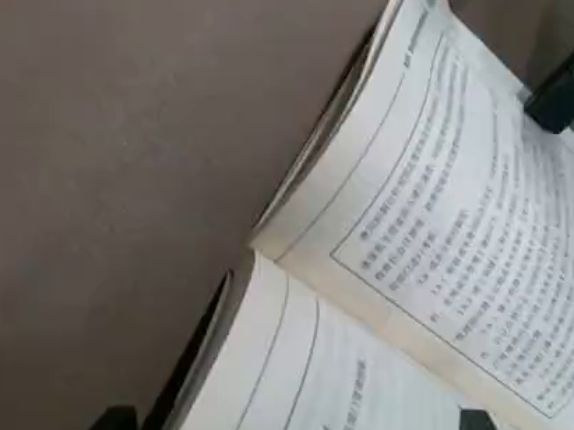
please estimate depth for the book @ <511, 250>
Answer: 0.200 metres
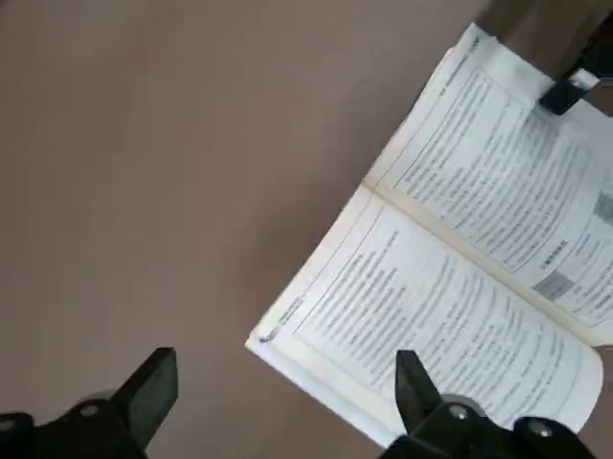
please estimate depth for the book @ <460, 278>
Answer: 0.282 metres
